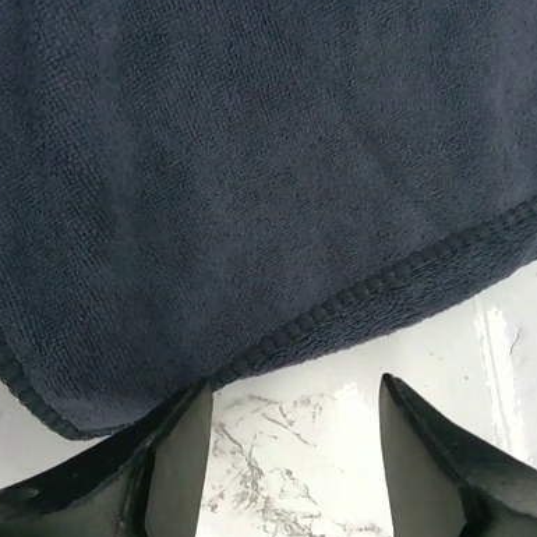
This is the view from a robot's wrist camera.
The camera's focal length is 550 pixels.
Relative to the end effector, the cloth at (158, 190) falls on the left.
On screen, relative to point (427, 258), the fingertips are lower.
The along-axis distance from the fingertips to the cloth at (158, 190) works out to 27 millimetres.
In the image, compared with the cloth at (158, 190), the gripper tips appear lower.
